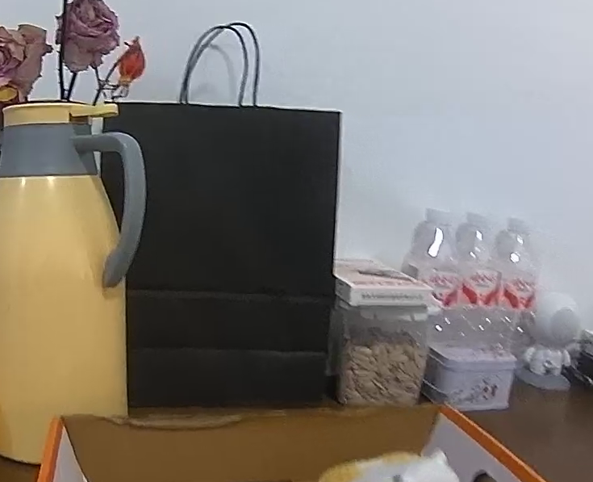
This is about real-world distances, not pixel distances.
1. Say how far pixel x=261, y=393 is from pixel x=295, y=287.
approx. 124 mm
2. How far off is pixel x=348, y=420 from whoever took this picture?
approx. 483 mm
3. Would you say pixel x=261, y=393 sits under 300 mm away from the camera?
no
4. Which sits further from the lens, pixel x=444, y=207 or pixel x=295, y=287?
pixel x=444, y=207
